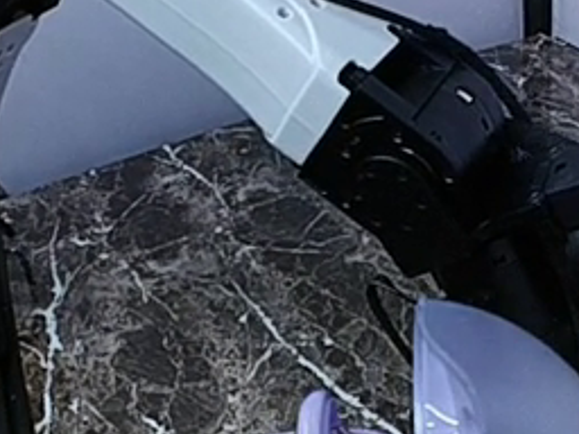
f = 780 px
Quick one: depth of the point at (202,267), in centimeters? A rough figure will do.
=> 64 cm
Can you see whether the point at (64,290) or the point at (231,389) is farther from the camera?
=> the point at (64,290)
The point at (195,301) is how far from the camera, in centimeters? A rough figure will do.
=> 61 cm
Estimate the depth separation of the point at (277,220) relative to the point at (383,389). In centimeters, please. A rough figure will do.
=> 18 cm
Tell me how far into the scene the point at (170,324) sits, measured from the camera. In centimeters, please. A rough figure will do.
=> 59 cm
